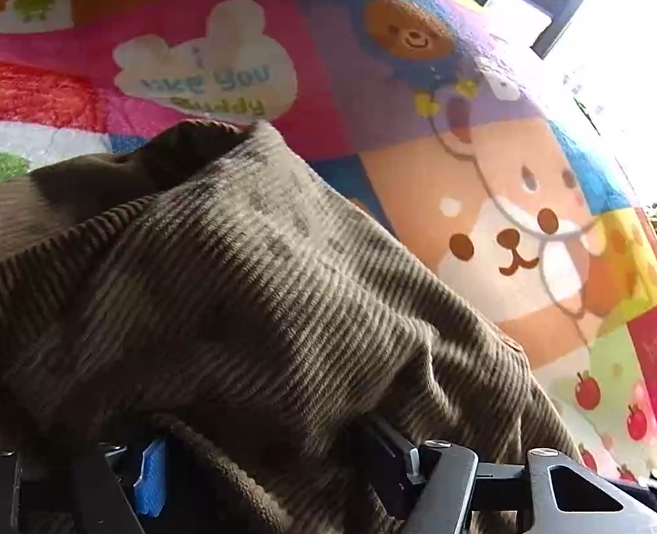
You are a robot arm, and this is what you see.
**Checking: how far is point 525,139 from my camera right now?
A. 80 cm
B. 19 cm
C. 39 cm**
C

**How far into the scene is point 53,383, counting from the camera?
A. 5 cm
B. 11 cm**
B

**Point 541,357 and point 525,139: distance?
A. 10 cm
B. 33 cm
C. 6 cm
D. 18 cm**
D

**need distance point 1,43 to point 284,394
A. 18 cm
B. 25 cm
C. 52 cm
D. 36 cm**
D

